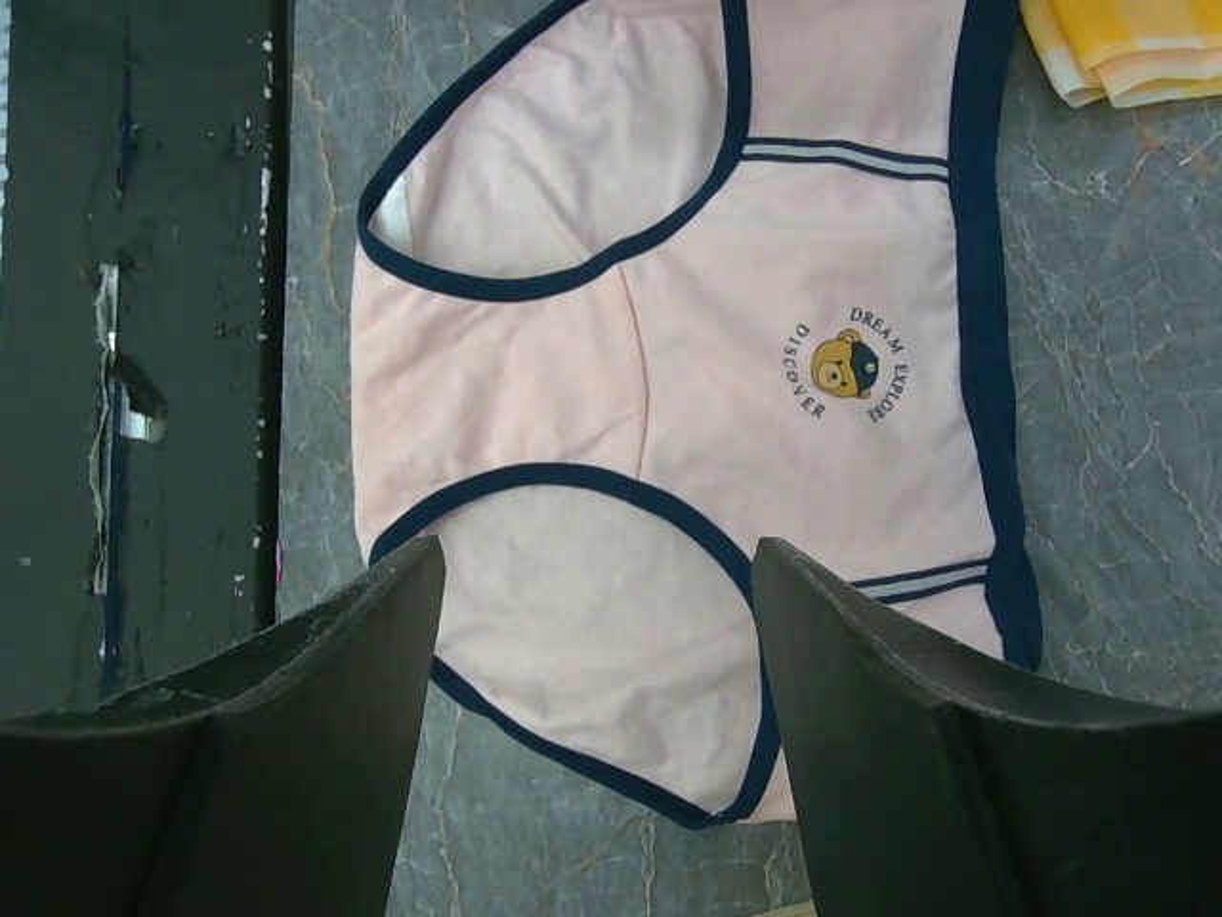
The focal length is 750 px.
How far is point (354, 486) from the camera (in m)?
0.270
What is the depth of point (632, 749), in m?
0.246
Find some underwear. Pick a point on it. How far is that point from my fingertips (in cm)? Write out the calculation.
Where the fingertips would meet: at (597, 564), depth ≈ 14.9 cm
Underwear: at (726, 306), depth ≈ 25.1 cm
Forward = object depth - fingertip depth = 25.1 - 14.9 = 10.2 cm
Right of the fingertips ≈ 4.2 cm
Down from the fingertips ≈ -7.2 cm
Distance = sqrt(forward^2 + right^2 + down^2) = sqrt(10.2^2 + 4.2^2 + (-7.2)^2) = 13.2 cm
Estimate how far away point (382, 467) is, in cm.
26.8
